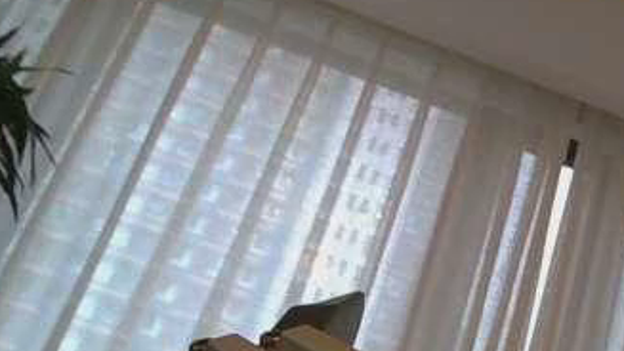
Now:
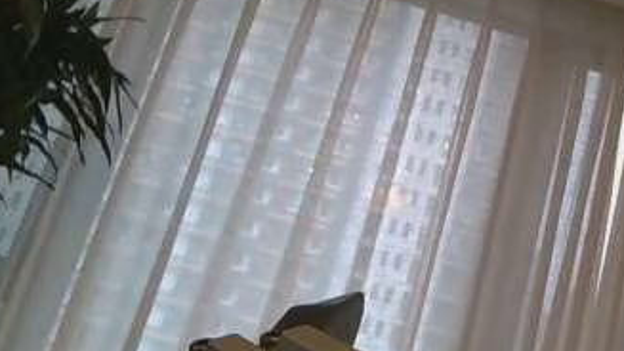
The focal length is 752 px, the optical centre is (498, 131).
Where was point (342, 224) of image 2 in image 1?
[264, 290]
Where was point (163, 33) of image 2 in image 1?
[91, 84]
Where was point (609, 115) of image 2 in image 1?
[542, 196]
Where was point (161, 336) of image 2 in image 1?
out of view
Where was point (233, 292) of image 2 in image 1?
out of view
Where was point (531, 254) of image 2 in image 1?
[455, 334]
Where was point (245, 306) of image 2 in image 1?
out of view
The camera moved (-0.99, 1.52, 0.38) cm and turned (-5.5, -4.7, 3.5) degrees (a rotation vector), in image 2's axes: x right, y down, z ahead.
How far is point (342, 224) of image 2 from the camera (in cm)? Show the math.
Same point in image 1: (264, 290)
Lens distortion: small
Without the rotation = (264, 290) rotated by (5.5, 4.7, -3.5) degrees = (341, 225)
Shift in x = 341 - 342 = -1 px, too small to triangulate
Estimated depth ~ 231.6 cm
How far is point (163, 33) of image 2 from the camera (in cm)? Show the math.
Same point in image 1: (91, 84)
Lens distortion: small
Without the rotation = (91, 84) rotated by (5.5, 4.7, -3.5) degrees = (160, 37)
Shift in y = 37 - 33 = 4 px, too small to triangulate
Estimated depth ~ 234.4 cm
